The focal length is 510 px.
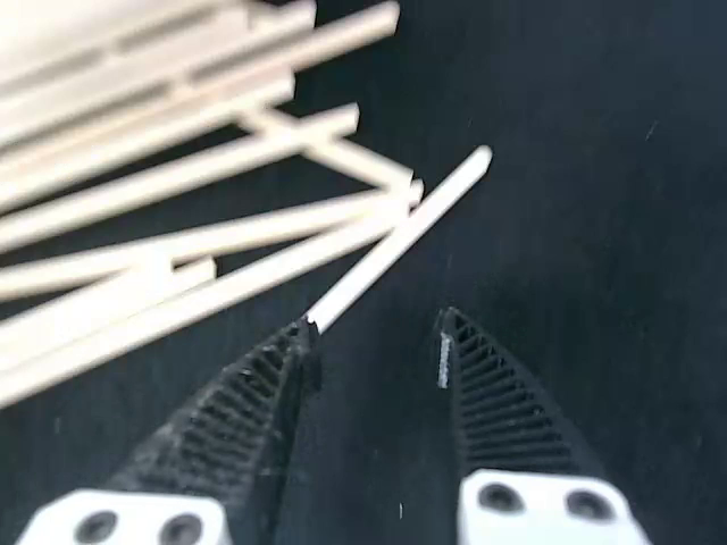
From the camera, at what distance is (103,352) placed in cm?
15.0

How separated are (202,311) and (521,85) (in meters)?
0.13

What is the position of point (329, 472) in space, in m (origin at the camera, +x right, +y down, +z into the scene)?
(-0.008, 0.062, 0.155)

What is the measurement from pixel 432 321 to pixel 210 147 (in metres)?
0.09

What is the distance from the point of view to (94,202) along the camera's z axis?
0.15 m

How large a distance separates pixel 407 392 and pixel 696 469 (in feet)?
0.32

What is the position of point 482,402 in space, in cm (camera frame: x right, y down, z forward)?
(2.5, 2.7, 10.3)

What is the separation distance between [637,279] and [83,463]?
0.18 metres

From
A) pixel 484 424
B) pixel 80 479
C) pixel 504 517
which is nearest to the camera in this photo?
pixel 504 517

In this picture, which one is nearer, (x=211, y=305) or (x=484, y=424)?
(x=484, y=424)

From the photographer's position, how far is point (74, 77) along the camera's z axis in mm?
156

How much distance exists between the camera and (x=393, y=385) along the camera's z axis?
159 millimetres

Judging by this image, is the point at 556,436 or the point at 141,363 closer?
the point at 556,436

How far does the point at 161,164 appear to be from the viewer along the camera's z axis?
0.16 m

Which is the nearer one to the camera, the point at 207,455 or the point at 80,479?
the point at 207,455

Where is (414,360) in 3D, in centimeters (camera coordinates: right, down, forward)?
(1.8, 3.0, 16.1)

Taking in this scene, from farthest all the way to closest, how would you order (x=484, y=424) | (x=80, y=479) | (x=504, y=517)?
(x=80, y=479), (x=484, y=424), (x=504, y=517)

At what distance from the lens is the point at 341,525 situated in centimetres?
15.3

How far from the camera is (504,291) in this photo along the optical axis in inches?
6.51

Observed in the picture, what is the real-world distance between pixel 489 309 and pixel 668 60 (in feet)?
0.35

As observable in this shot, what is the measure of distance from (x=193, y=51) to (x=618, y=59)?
141 millimetres

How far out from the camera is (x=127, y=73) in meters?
0.16

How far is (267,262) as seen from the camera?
0.517ft
